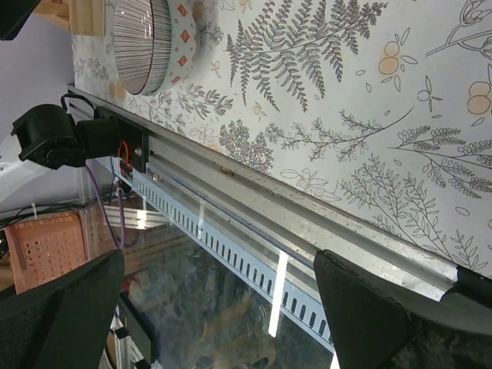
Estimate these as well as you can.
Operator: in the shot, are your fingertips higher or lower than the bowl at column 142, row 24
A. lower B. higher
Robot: A. lower
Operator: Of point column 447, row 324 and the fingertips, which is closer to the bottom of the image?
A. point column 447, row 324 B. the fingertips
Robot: A. point column 447, row 324
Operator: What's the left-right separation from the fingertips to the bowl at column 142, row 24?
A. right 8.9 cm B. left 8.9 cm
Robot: B. left 8.9 cm
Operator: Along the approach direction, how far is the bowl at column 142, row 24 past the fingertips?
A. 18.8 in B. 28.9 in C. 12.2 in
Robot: C. 12.2 in
